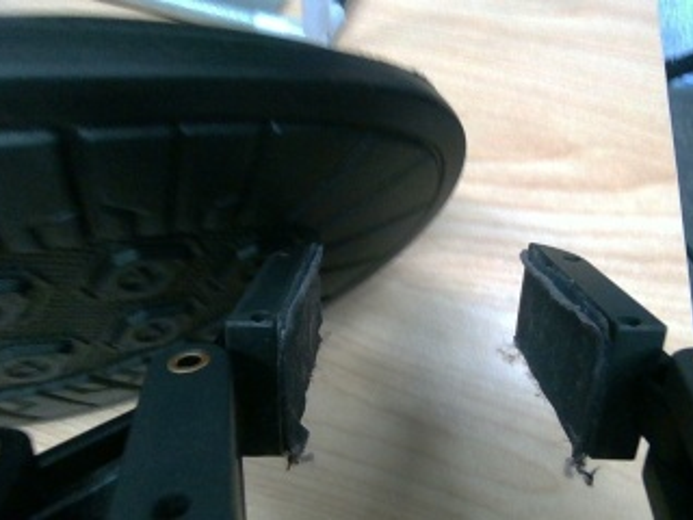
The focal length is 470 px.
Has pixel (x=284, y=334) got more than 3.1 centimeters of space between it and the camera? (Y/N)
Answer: Y.
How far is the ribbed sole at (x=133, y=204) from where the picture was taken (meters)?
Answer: 0.082 meters.
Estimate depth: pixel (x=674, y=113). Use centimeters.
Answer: 111.7 centimeters.
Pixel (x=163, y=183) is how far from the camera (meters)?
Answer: 0.080 meters.
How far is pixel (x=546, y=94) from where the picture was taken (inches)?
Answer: 8.1 inches.
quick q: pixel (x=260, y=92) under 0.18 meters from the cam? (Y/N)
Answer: Y.
